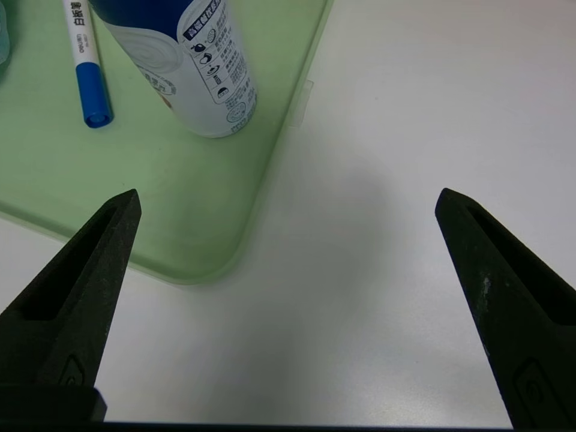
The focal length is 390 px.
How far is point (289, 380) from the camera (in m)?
0.202
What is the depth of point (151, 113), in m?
0.244
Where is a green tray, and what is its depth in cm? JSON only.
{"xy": [6, 152], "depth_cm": 25.6}
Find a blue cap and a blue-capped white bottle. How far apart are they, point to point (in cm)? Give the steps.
Blue cap: pixel (96, 113), depth ≈ 23.5 cm
Blue-capped white bottle: pixel (176, 35), depth ≈ 13.9 cm
Gap across the image ≈ 6.7 cm
Depth gap = 23.5 - 13.9 = 9.6 cm
Straight-line distance = √(gap across the image² + depth gap²) = √(6.7² + 9.6²) = 11.7 cm
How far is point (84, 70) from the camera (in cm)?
24.1
